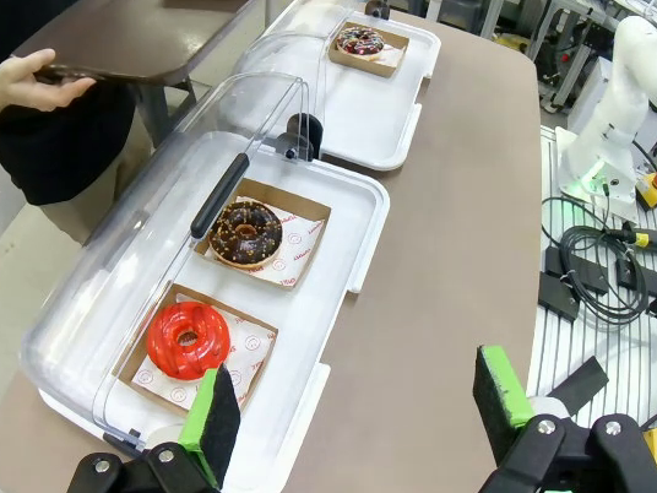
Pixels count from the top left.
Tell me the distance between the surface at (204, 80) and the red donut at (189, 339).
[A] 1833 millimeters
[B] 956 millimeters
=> A
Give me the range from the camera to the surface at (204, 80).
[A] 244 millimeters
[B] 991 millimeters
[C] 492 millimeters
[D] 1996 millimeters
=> D
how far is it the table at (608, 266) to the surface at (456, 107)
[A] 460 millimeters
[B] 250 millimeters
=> A
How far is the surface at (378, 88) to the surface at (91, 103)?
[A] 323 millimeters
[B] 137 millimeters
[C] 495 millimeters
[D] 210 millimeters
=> C
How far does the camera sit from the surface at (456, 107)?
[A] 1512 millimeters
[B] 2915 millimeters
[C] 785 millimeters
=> C
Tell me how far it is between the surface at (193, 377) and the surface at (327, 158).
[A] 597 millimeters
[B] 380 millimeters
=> B
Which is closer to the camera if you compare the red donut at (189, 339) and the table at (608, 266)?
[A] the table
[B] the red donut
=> B
